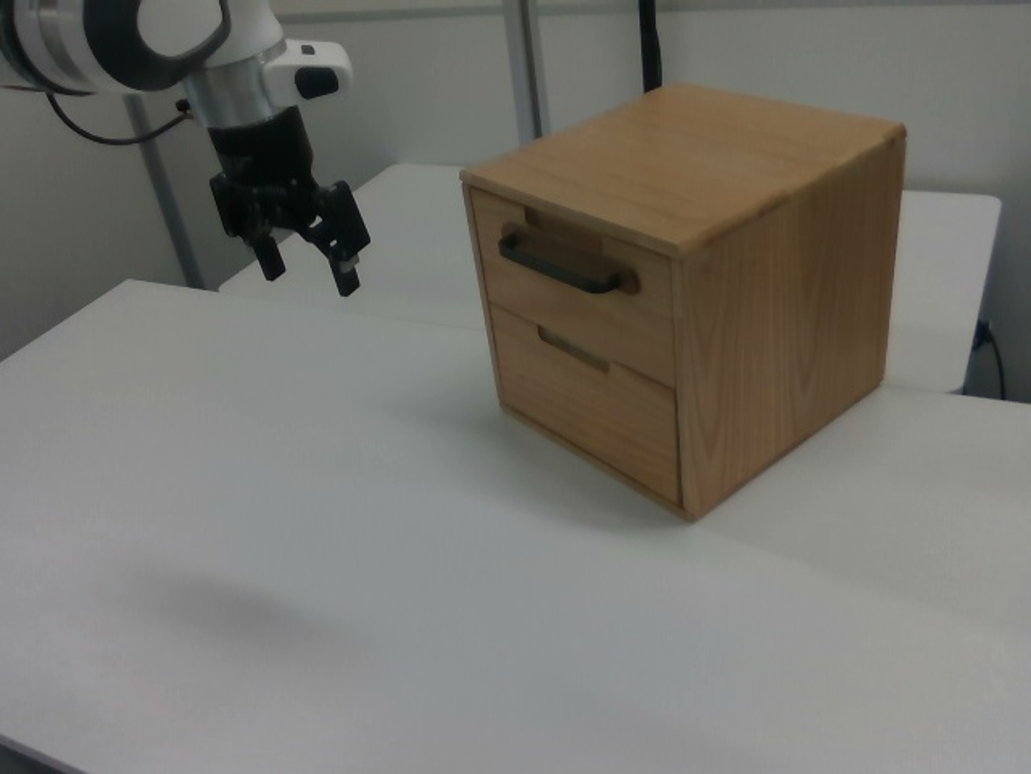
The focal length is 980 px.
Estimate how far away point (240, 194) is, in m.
0.846
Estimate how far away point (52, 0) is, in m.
0.629
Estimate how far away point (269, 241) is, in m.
0.894
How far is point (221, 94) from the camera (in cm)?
73.6
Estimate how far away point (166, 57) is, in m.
0.651
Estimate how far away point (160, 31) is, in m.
0.643
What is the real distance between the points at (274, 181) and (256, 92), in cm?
7.4
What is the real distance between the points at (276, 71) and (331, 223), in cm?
12.5
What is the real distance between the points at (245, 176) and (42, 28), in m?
0.185
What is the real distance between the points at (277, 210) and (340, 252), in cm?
6.3
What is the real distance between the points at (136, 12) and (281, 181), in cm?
18.9
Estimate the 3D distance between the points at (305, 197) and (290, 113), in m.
0.067
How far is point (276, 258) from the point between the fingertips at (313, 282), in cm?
4.7
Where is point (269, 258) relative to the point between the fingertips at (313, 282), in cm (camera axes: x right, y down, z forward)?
-4.2, -2.3, 0.8
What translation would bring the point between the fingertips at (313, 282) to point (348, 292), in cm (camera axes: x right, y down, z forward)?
3.7, 1.2, -3.0
